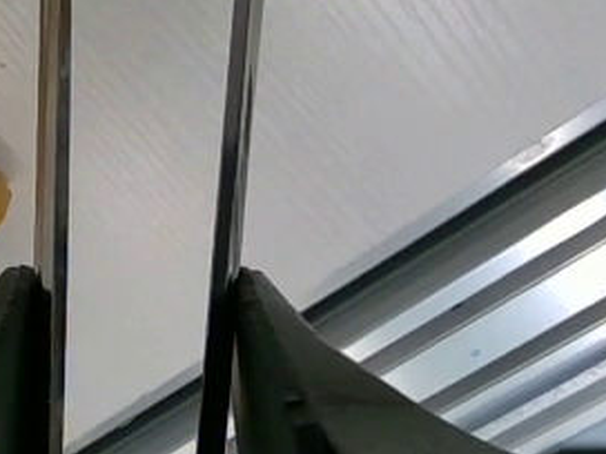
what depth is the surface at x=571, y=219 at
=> 12 in.
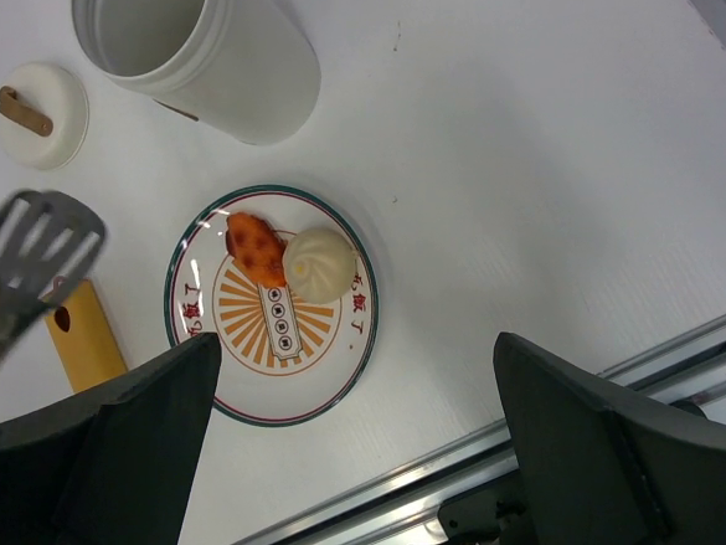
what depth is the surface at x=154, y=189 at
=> 18 in.
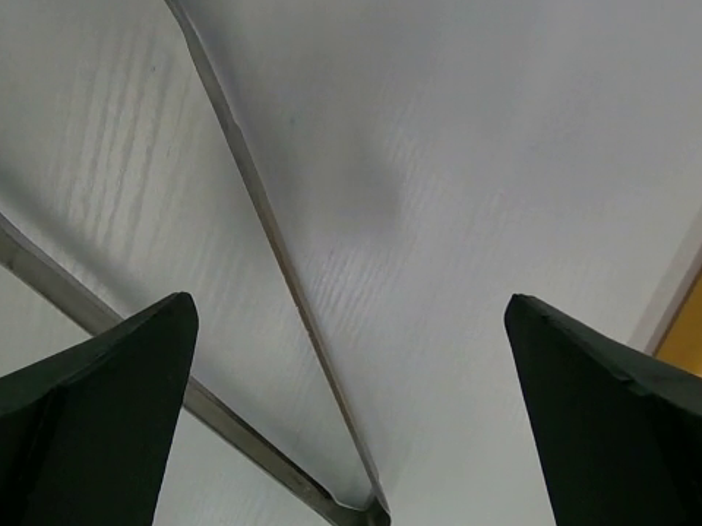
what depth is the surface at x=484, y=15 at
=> 8 in.
